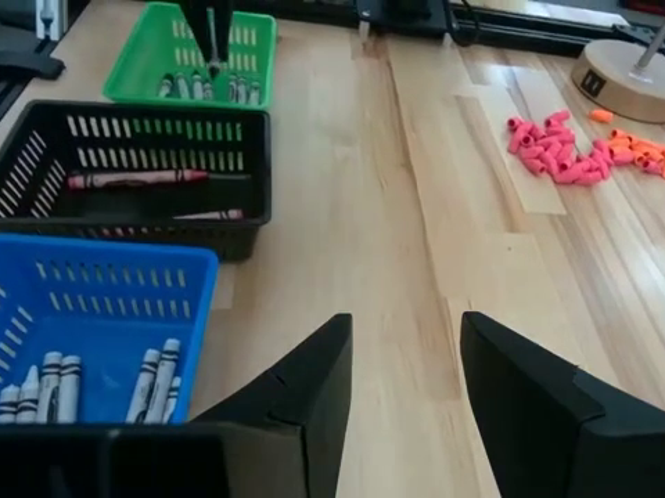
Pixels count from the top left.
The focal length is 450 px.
- How much more distant from the viewpoint is pixel (93, 228) than pixel (349, 343) in cm? Answer in JSON.
- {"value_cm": 16.2}
- Pixel (212, 35) is how far from the camera in cm? Answer in JSON.
- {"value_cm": 32.8}
- What is the true 3D distance from pixel (172, 147) to pixel (416, 400) in cm? Answer in JSON.
- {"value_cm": 24.4}
- Determine whether pixel (172, 147) is located at a distance greater than 50 centimeters from the camera. Answer in JSON.
- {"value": false}
- Which is nearest the camera out of pixel (647, 280) and pixel (416, 400)? Answer in JSON.
- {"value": "pixel (416, 400)"}
- Find the distance between pixel (417, 459) and the camera. Answer in cm. Answer in JSON.
- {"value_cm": 23.4}
